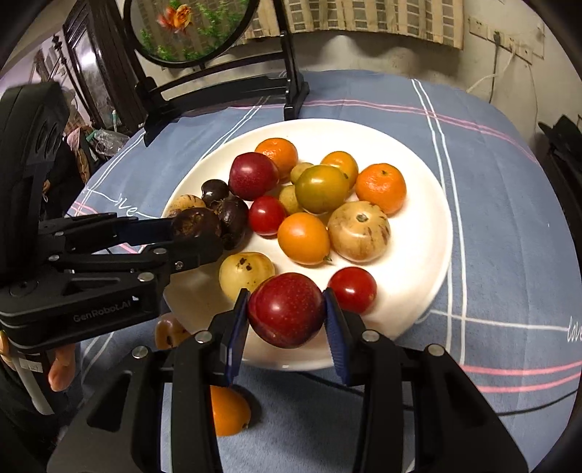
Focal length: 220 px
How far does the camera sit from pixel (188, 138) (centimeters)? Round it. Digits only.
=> 34
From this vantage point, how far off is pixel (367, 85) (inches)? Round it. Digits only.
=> 13
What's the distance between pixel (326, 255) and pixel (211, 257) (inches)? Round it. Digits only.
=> 3
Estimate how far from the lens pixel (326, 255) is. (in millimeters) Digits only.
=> 154
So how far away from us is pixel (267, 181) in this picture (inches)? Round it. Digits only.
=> 7
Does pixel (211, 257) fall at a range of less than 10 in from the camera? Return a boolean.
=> True
